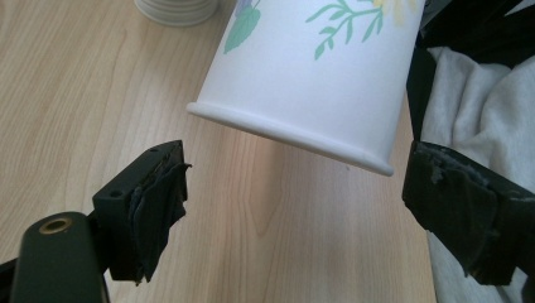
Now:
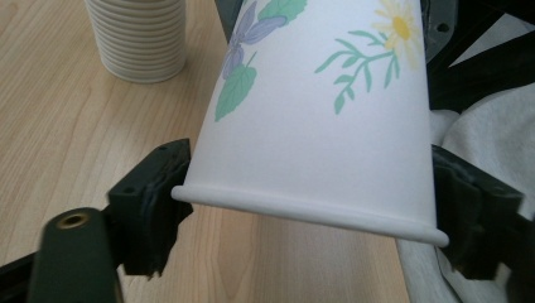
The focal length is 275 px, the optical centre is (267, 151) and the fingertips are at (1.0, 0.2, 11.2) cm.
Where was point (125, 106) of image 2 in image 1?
[160, 50]
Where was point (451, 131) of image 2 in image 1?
[498, 88]
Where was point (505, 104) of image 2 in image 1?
out of view
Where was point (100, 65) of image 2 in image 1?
[133, 6]
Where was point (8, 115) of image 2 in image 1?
[53, 56]
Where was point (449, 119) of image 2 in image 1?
[498, 74]
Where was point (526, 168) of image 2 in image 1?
out of view
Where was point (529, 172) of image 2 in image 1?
out of view
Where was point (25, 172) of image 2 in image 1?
[74, 112]
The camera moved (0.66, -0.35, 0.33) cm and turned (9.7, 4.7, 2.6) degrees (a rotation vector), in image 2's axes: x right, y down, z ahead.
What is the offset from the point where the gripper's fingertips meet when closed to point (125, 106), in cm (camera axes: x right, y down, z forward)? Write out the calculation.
Same point in image 1: (160, 50)
Lens distortion: small
Without the rotation = (160, 50) rotated by (-9.7, -4.7, -2.6) degrees = (135, 103)
Parallax in x = 135 - 125 = 10 px
Pixels from centre = 135 - 267 = -132 px
Depth = (focal length × move right - pixels from centre × move ahead) / parallax = (275 × 0.66 - (-132) × 0.33) / 10 = (181.5 - (-43.56)) / 10 = 225.06 / 10 = 22.5 cm
Right of the camera = (x - centre x) × depth / focal length = (125 - 267) × 22.5 / 275 = -11.6 cm
Down from the camera = (y - centre y) × depth / focal length = (106 - 151) × 22.5 / 275 = -3.7 cm
From the fingertips = (right, down, depth) - fingertips = (-11.6, -3.7, 22.5) - (1.0, 0.2, 11.2) = (-12.6, -3.9, 11.3) cm
Is that point where the fingertips would close? no
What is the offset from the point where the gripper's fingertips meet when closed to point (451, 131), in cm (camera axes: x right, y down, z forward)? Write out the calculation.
Same point in image 1: (498, 88)
Lens distortion: small
Without the rotation = (498, 88) rotated by (-9.7, -4.7, -2.6) degrees = (455, 129)
Parallax in x = 455 - 451 = 4 px, too small to triangulate
Estimated depth ≈ 25.3 cm
Right of the camera ≈ 17.1 cm
Down from the camera ≈ -1.8 cm
From the fingertips = (right, down, depth) - fingertips = (17.1, -1.8, 25.3) - (1.0, 0.2, 11.2) = (16.1, -2.0, 14.1) cm
Is that point where the fingertips would close? no
